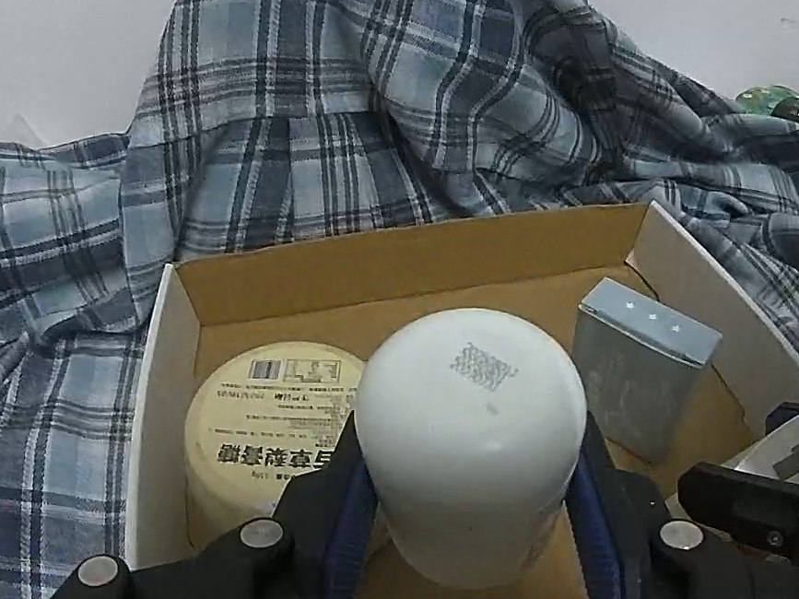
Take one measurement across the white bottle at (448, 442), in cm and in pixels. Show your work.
True size: about 4.1 cm
Edge pixels: (354, 419), (572, 473)
Size in pixels = sqrt((572 - 354)^2 + (473 - 419)^2) = 225 px
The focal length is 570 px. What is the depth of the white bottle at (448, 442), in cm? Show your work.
Distance = focal length * true size / size in pixels = 570 * 4.1 / 225 = 10.4 cm
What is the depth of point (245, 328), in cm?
25.1
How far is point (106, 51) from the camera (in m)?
0.307
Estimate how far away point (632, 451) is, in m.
0.212
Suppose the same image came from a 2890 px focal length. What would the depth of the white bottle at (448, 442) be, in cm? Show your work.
Distance = focal length * true size / size in pixels = 2890 * 4.1 / 225 = 52.7 cm
